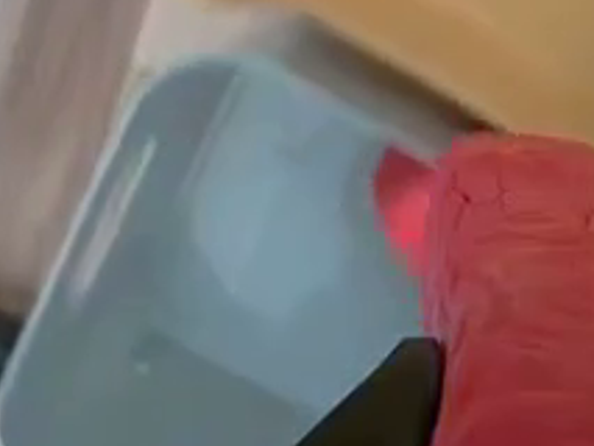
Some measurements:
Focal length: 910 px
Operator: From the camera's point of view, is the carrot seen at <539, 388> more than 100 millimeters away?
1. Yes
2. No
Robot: 2. No
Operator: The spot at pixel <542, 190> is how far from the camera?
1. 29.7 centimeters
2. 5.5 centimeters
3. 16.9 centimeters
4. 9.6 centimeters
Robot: 4. 9.6 centimeters
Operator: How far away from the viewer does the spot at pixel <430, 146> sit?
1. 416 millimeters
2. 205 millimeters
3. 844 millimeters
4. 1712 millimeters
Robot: 2. 205 millimeters
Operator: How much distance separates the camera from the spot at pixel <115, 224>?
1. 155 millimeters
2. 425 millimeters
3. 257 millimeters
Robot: 3. 257 millimeters
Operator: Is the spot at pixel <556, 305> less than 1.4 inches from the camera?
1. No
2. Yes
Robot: 1. No
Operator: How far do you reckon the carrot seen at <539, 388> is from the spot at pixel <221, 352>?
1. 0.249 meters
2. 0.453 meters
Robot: 1. 0.249 meters
